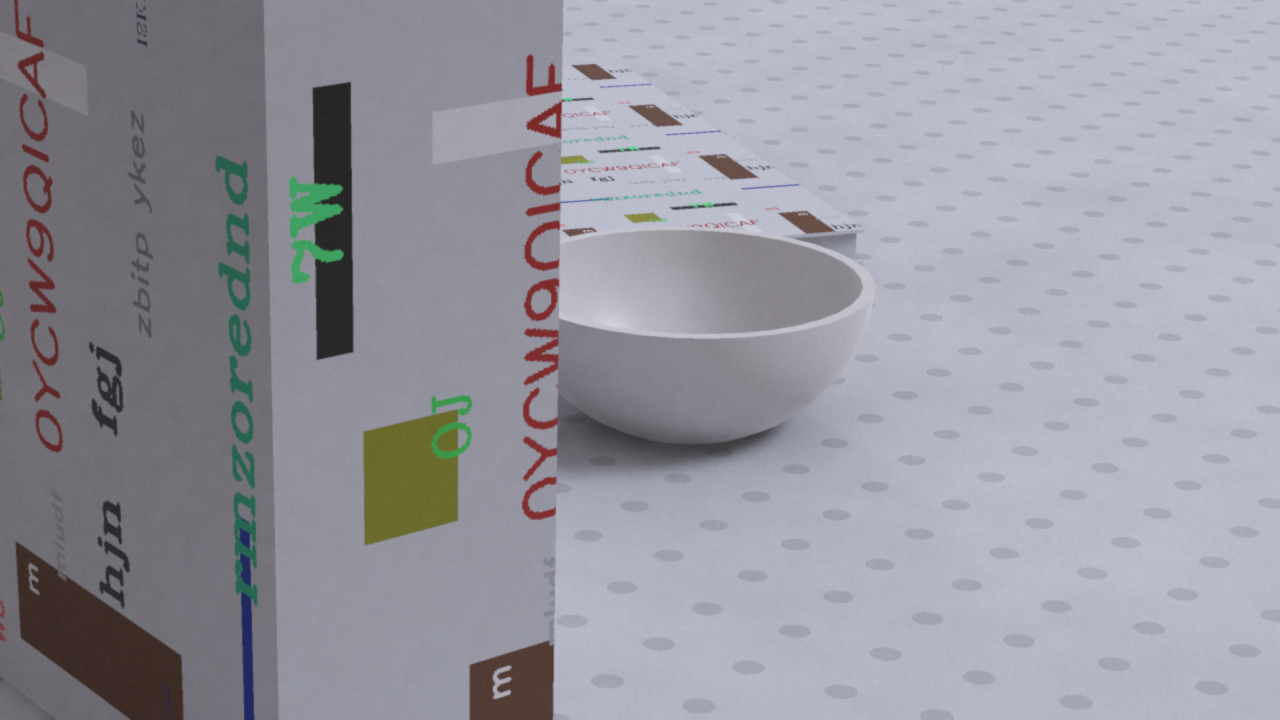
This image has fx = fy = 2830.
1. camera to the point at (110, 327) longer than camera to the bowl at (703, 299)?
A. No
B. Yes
A
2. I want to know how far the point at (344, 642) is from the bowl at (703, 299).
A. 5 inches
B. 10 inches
B
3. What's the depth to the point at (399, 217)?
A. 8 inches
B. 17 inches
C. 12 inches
B
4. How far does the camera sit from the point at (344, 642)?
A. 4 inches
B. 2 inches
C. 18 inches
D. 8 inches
C
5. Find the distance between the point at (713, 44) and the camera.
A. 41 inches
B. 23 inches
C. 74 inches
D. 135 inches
A
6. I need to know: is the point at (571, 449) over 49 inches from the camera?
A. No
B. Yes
A
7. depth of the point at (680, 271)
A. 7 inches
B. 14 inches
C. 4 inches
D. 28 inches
D
